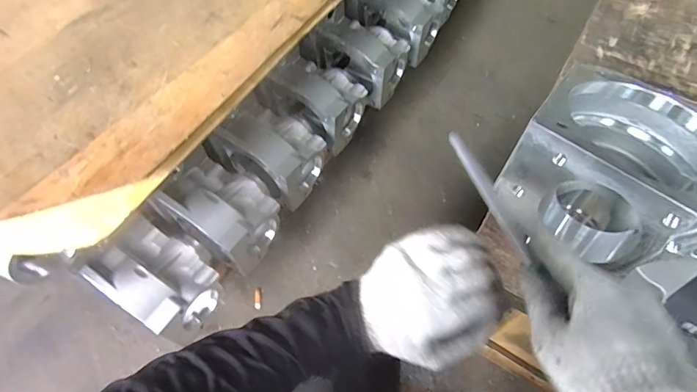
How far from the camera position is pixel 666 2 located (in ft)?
2.492

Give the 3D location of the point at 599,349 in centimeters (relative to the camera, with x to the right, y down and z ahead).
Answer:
(15.2, 9.4, 27.3)

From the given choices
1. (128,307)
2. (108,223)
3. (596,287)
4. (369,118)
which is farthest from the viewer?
(369,118)

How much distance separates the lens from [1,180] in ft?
1.921

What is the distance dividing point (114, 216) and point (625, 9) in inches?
33.44

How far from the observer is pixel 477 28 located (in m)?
1.467

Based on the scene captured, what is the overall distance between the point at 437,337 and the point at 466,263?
62 mm

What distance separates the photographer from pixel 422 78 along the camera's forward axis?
136.5cm

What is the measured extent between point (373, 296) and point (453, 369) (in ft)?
2.116

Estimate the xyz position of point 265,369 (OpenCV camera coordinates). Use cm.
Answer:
(-6.7, 14.0, 36.3)

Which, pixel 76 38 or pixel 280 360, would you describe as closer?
pixel 280 360

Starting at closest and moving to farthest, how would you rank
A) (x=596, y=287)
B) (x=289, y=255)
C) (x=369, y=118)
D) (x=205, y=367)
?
(x=596, y=287)
(x=205, y=367)
(x=289, y=255)
(x=369, y=118)

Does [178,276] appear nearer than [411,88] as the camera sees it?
Yes

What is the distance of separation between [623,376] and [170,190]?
0.723m

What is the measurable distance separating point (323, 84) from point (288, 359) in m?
0.651

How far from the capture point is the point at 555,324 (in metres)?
0.309

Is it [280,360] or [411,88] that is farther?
[411,88]

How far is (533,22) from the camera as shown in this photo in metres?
1.486

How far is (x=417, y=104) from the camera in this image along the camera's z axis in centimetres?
131.3

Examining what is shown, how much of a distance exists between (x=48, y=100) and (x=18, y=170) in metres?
0.113

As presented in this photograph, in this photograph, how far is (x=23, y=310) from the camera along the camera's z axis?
1033 millimetres

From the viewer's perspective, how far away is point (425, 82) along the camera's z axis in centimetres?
135.7

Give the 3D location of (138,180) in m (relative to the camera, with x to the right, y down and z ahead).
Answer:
(-0.275, -0.020, 0.587)
